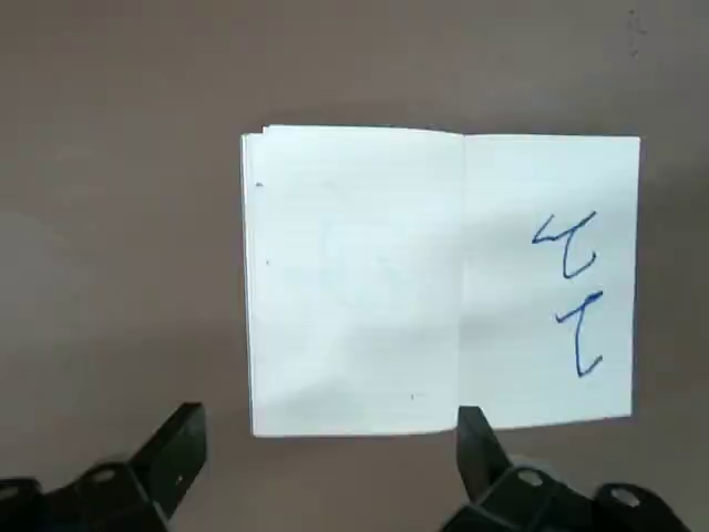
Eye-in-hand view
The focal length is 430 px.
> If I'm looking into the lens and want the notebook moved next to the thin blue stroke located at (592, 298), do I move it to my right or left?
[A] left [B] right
[A] left
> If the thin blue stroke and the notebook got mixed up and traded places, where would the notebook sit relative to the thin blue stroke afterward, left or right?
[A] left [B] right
[B] right
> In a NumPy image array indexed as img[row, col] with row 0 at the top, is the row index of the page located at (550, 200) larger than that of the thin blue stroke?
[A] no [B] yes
[A] no
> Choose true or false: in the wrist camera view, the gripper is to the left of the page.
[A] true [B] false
[A] true
